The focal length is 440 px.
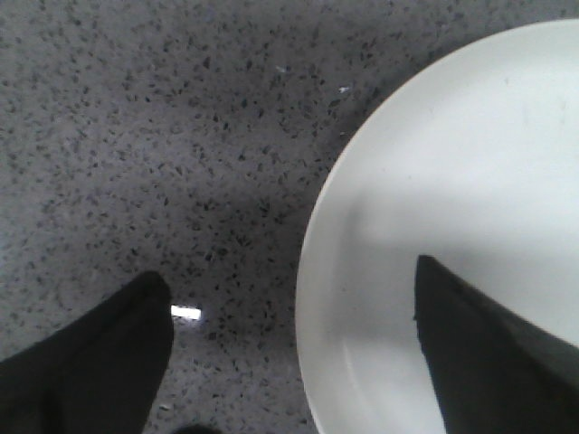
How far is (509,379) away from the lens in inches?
2.96

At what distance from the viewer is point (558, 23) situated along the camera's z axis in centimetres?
14.2

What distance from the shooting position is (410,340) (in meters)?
0.156

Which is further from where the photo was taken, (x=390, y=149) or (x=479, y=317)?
(x=390, y=149)

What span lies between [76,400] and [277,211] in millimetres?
96

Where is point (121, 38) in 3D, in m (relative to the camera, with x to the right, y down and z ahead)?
(-0.062, -0.058, 0.164)

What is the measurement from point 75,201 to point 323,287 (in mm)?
95

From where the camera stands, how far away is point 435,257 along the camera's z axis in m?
0.158

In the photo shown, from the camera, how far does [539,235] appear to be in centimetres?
15.6

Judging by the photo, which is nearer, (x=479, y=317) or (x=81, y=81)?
(x=479, y=317)

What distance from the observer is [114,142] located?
0.163 metres

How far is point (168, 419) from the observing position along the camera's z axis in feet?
0.521

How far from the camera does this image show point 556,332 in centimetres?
15.3

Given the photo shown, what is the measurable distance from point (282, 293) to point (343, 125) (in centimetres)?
6.4

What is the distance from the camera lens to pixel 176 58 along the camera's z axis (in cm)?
16.3

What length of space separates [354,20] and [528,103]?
0.067 metres

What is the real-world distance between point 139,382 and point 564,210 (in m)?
0.145

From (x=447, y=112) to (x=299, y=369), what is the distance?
4.05 inches

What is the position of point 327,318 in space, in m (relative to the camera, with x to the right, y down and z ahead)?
(0.013, 0.043, 0.157)

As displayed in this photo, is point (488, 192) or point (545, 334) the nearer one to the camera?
point (545, 334)

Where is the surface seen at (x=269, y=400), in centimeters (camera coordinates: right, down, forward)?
(-0.7, 7.2, 15.8)
